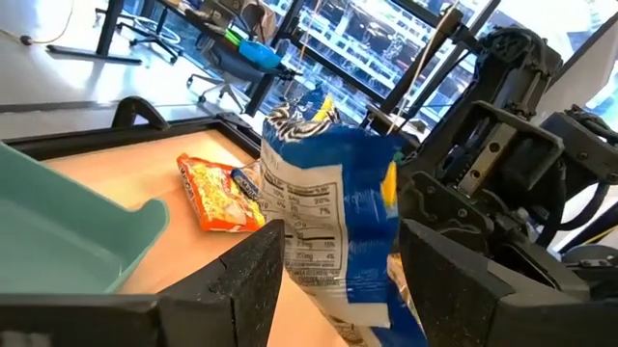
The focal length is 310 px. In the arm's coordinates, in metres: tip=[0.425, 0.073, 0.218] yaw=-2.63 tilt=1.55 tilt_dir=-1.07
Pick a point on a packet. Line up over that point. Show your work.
Packet: pixel (226, 211)
Spot straight below the gripper: (331, 242)
Error right in the picture ≈ -0.031 m
Error up in the picture ≈ 0.259 m
Picture right, in the arm's axes = (cos(yaw), sin(yaw)) = (cos(-2.63), sin(-2.63)) = (-0.872, -0.490)
Picture up, in the arm's axes = (-sin(yaw), cos(yaw)) = (0.490, -0.872)
Move = error right × picture right + error up × picture up = -0.031 × (-0.872, -0.490) + 0.259 × (0.490, -0.872) = (0.154, -0.211) m
New position = tip + move = (0.425, 0.073) + (0.154, -0.211) = (0.579, -0.138) m
Distance to move = √(0.154² + (-0.211)²) = 0.261 m
Lined up to begin with (within 0.02 m)? 0.261 ≥ 0.02, so no
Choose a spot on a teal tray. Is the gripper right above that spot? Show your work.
Teal tray: pixel (75, 241)
Spot straight below the gripper: (331, 242)
Error right in the picture ≈ -0.136 m
Error up in the picture ≈ 0.148 m
Picture right, in the arm's axes = (cos(yaw), sin(yaw)) = (cos(-2.63), sin(-2.63)) = (-0.872, -0.490)
Picture up, in the arm's axes = (-sin(yaw), cos(yaw)) = (0.490, -0.872)
Move = error right × picture right + error up × picture up = -0.136 × (-0.872, -0.490) + 0.148 × (0.490, -0.872) = (0.191, -0.062) m
New position = tip + move = (0.425, 0.073) + (0.191, -0.062) = (0.616, 0.011) m
Distance to move = √(0.191² + (-0.062)²) = 0.201 m
Lined up (within 0.02 m)? 0.201 ≥ 0.02, so no
